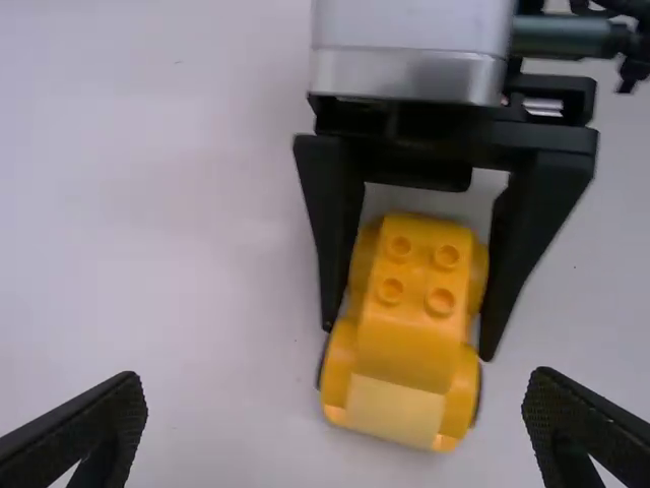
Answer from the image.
width of the car (inches): 2.0
the car length (inches): 3.5
